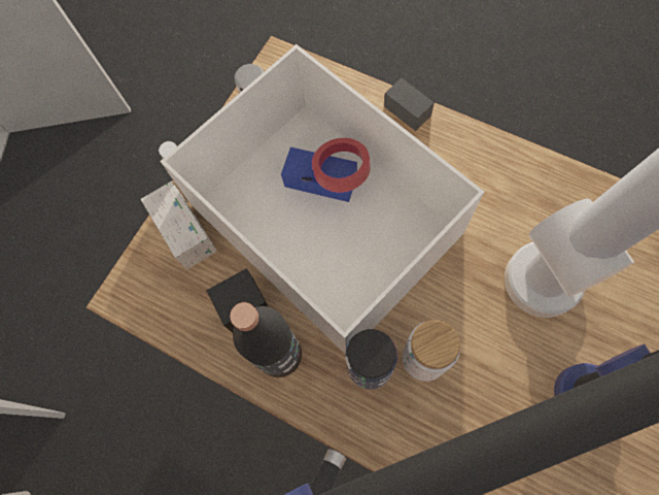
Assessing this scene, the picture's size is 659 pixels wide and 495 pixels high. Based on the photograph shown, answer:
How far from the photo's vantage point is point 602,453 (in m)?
0.835

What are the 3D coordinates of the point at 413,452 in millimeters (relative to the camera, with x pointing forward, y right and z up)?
(850, 131, -319)

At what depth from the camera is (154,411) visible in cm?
149.4

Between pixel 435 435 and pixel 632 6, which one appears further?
pixel 632 6

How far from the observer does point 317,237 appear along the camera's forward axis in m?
0.975

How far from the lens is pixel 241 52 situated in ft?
6.189

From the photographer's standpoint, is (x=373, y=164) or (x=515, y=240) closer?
(x=515, y=240)

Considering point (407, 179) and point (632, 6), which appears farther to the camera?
point (632, 6)

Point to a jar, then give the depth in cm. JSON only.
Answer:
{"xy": [371, 358], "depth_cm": 76.1}

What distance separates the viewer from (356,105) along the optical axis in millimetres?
901

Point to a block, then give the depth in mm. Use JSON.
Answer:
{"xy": [305, 168], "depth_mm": 965}

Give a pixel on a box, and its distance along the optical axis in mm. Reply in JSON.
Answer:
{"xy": [408, 104], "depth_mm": 1009}

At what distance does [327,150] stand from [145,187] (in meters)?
0.969

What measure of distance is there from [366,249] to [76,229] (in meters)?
1.122

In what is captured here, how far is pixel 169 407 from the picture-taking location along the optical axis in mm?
1496

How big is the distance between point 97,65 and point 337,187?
106.3cm

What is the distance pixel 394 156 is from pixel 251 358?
1.407ft

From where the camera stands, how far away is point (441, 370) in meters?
0.767

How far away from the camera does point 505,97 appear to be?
1.770 meters

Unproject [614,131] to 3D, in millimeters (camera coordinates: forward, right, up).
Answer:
(1707, 893, 364)
